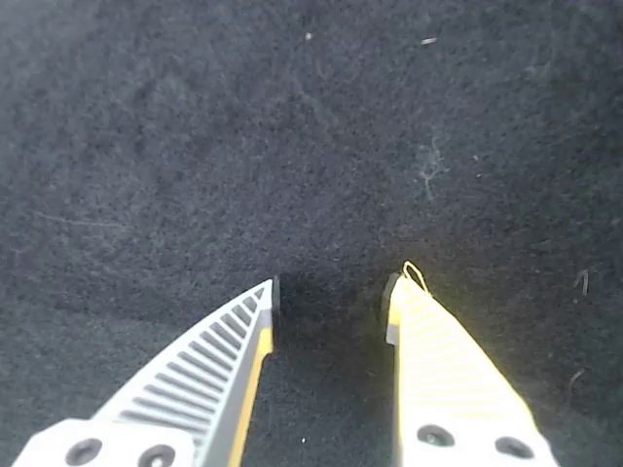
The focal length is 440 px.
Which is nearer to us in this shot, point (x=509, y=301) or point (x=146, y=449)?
point (x=146, y=449)

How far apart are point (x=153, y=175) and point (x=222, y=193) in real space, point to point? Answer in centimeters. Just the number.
1.8

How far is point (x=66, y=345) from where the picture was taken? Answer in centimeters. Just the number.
12.8

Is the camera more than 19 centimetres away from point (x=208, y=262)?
no

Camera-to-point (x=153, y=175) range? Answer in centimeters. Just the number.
11.2

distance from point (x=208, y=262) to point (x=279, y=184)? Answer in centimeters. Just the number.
2.9

